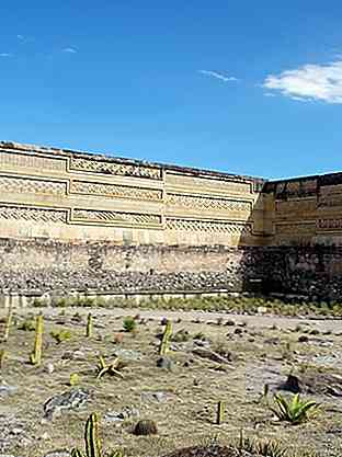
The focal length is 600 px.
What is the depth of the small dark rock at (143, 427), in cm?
522.3
